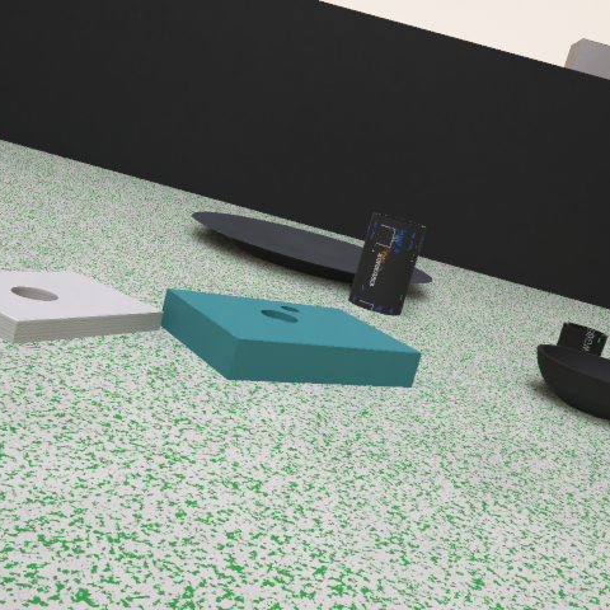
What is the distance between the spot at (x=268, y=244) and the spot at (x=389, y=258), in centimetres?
22.3
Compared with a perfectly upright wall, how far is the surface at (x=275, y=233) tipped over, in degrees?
74
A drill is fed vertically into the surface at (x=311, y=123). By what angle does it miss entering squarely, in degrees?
90
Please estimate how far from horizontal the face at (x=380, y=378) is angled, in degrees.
90
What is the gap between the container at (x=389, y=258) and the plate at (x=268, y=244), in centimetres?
1.5
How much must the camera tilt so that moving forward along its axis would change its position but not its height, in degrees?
11
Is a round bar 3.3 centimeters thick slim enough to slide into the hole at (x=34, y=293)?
No
